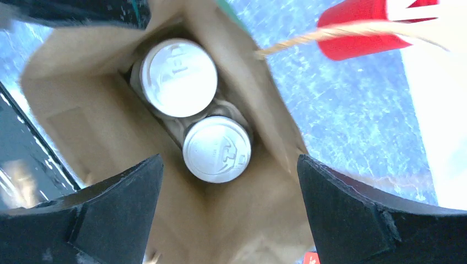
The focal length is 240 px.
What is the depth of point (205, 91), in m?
0.285
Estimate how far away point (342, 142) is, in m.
0.524
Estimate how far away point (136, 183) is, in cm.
10.7
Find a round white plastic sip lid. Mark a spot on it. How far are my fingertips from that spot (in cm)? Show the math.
Where the fingertips would meet: at (229, 159), depth: about 15.0 cm
Round white plastic sip lid: at (216, 144), depth: about 29.9 cm
Forward = object depth - fingertip depth = 29.9 - 15.0 = 14.9 cm
Right of the fingertips: about -1.8 cm
Down from the fingertips: about -0.2 cm
Total distance = sqrt(forward^2 + right^2 + down^2) = sqrt(14.9^2 + (-1.8)^2 + (-0.2)^2) = 15.0 cm
